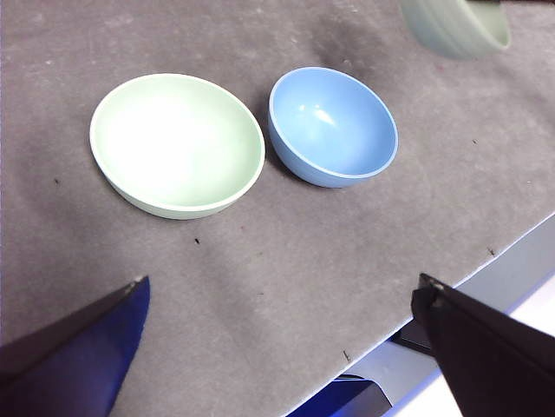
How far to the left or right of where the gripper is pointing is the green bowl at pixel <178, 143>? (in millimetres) Left by 102 mm.
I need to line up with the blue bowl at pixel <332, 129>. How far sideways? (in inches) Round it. Right by 2 in.
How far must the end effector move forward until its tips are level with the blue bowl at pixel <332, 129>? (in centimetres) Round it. 34 cm.
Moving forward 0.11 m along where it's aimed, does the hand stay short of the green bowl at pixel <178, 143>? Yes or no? Yes.
